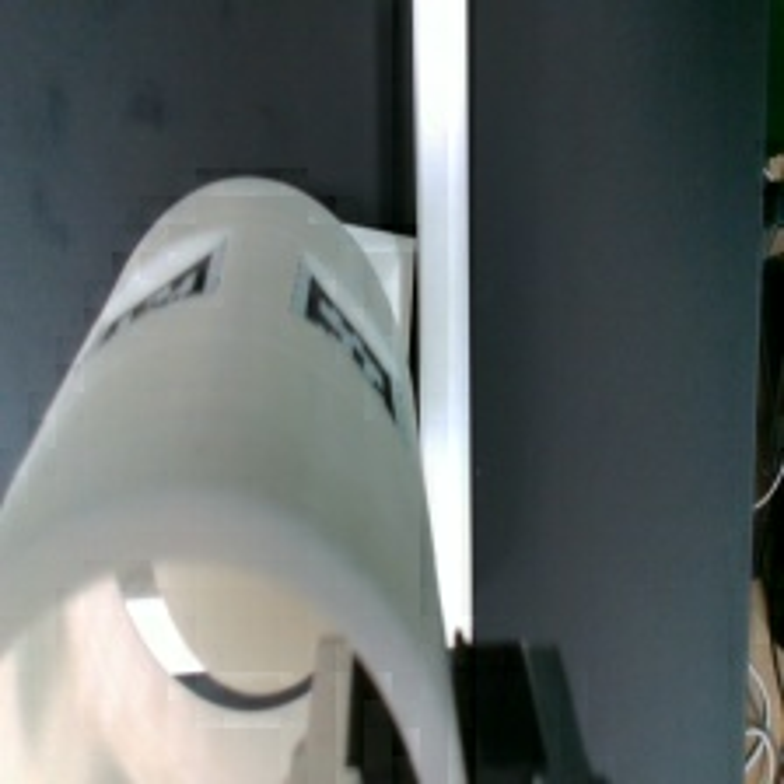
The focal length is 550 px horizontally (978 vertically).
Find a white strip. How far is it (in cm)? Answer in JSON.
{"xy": [439, 250], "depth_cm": 23.6}
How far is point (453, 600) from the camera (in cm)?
24.9
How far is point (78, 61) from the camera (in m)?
0.255
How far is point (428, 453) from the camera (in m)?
0.243
